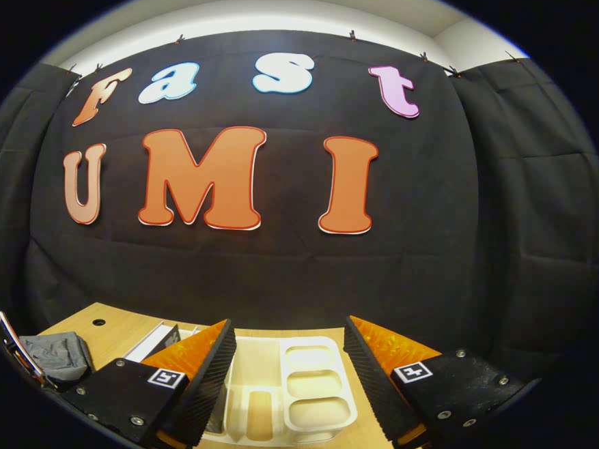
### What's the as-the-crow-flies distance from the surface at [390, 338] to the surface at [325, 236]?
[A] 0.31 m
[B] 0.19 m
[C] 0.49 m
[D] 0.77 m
[C]

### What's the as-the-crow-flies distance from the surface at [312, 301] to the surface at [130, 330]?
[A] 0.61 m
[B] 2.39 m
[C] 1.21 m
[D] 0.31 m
[A]

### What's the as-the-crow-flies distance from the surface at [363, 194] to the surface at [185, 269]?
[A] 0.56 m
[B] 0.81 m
[A]

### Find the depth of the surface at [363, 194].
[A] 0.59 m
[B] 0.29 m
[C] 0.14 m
[A]

